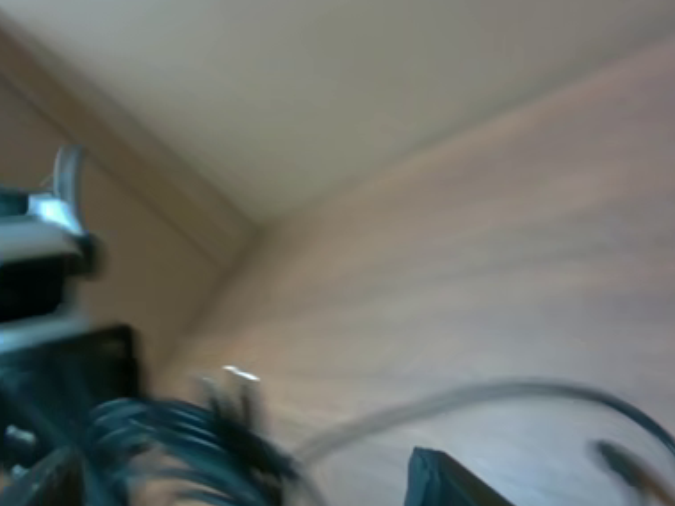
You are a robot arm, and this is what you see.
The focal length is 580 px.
What's the z-distance of the point at 50,225 from the camera? (in centimetres) Roughly is fine.
=> 24 centimetres.
From the camera, how far is the point at 672,314? (in centimetres) Roughly is fine.
=> 32 centimetres.
Tell me which of the point at 602,412 and the point at 266,212 sits nearer to the lens.
=> The point at 602,412.
